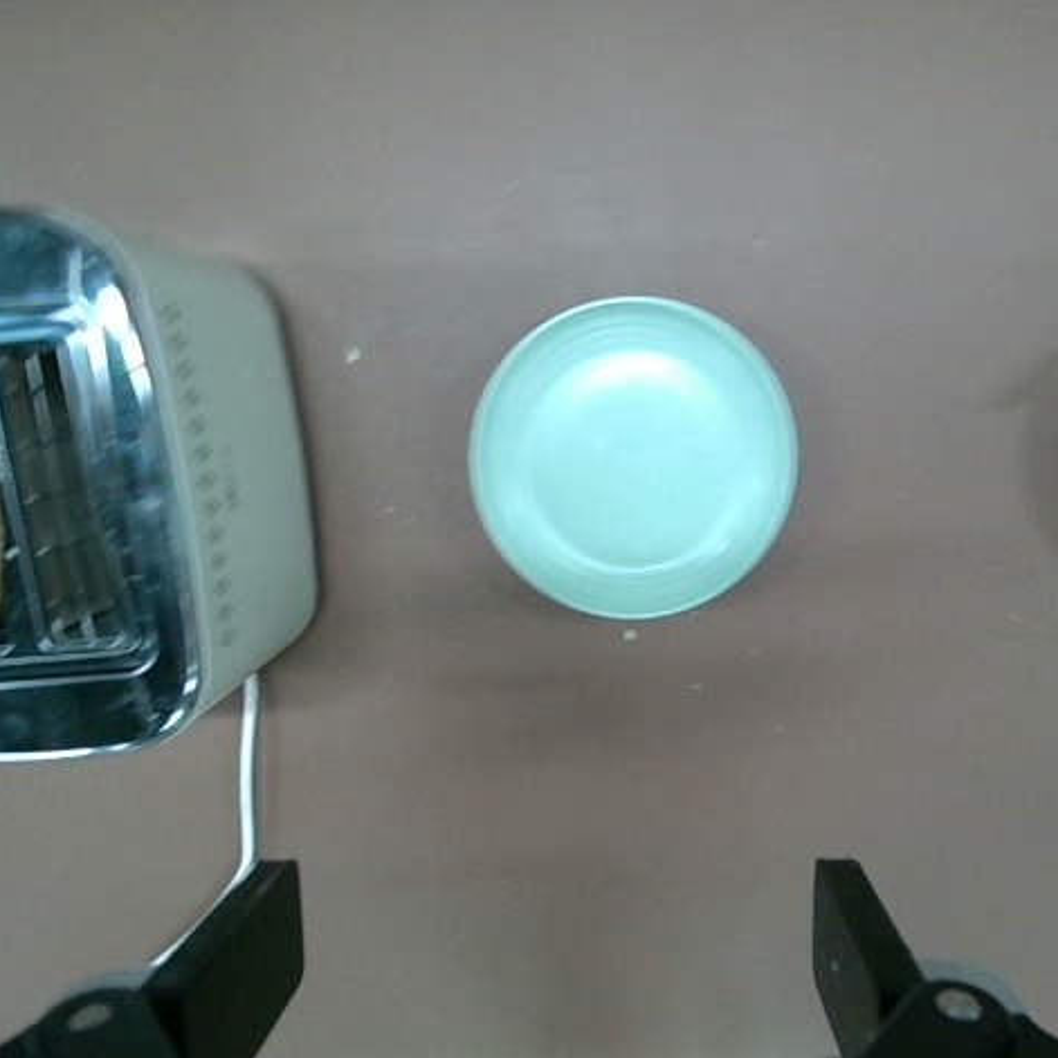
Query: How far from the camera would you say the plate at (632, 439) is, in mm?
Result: 550 mm
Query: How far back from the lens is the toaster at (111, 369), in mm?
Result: 374 mm
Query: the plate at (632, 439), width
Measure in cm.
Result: 20.1 cm
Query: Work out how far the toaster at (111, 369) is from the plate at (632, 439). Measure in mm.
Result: 289 mm
